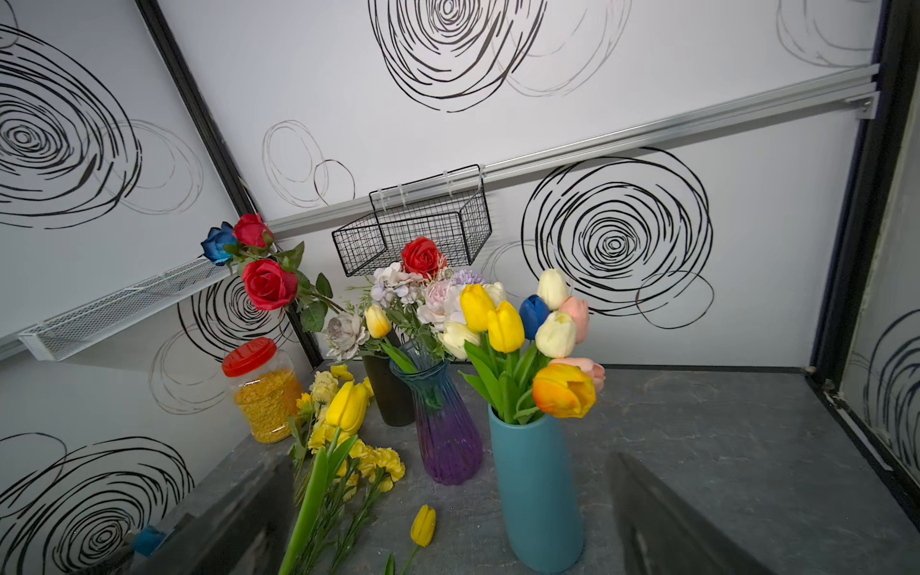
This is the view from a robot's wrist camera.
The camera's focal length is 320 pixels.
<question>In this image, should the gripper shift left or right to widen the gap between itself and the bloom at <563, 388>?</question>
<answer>left</answer>
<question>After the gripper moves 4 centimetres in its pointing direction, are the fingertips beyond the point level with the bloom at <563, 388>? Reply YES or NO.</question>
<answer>NO</answer>
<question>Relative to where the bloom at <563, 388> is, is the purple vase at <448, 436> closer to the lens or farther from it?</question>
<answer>farther</answer>
